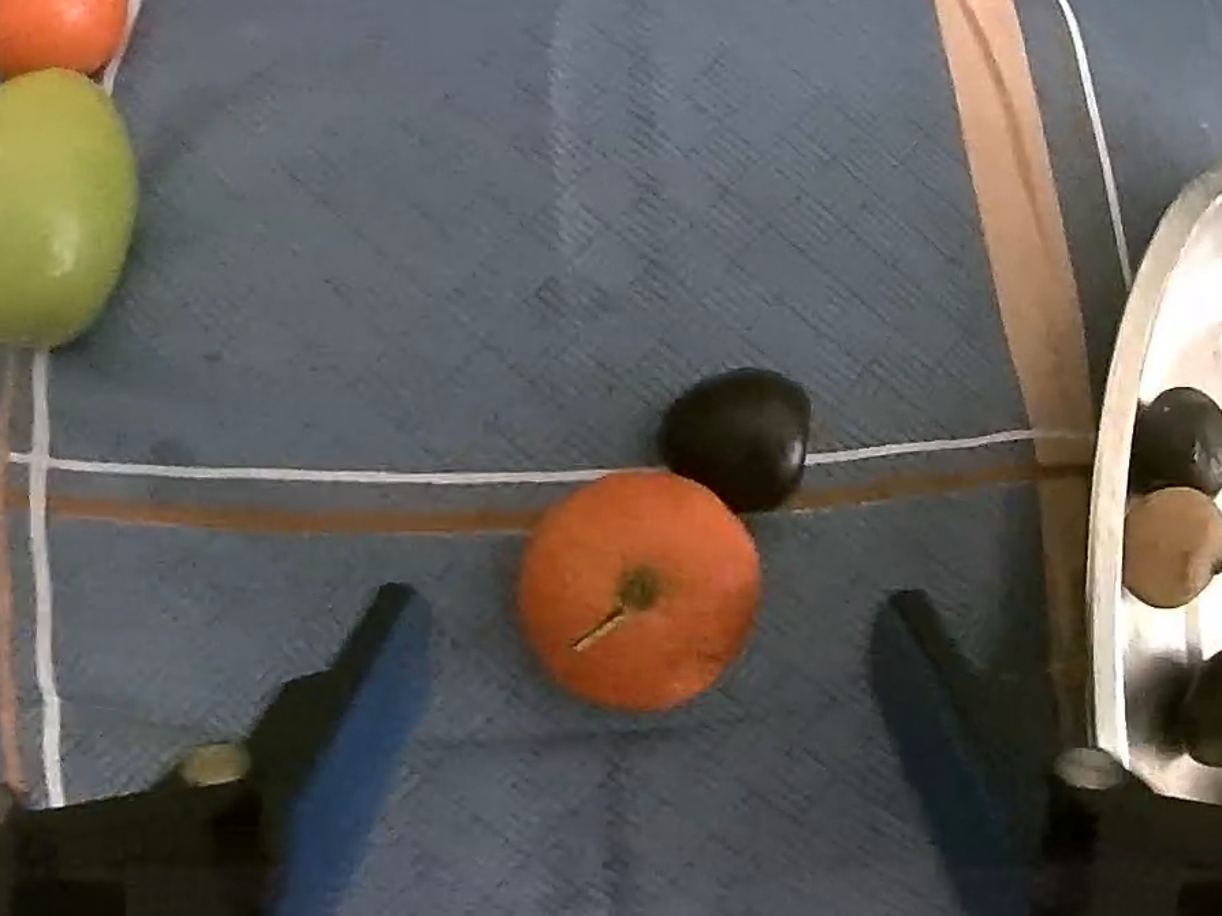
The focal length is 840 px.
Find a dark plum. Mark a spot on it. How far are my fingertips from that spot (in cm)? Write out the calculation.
Where the fingertips would meet: pixel (639, 591), depth ≈ 13.1 cm
Dark plum: pixel (738, 436), depth ≈ 13.3 cm
Ahead = object depth − fingertip depth = 13.3 − 13.1 = 0.2 cm
Right of the fingertips ≈ 1.6 cm
Down from the fingertips ≈ -2.5 cm
Total distance = √(ahead² + right² + down²) = √(0.2² + 1.6² + (-2.5)²) = 3.0 cm
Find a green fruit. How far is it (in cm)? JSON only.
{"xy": [37, 208], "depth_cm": 11.1}
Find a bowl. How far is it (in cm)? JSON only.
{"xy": [1121, 372], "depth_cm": 13.7}
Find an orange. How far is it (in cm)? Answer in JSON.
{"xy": [636, 591], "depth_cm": 11.6}
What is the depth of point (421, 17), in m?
0.17
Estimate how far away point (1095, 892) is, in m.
0.05
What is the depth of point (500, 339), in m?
0.15
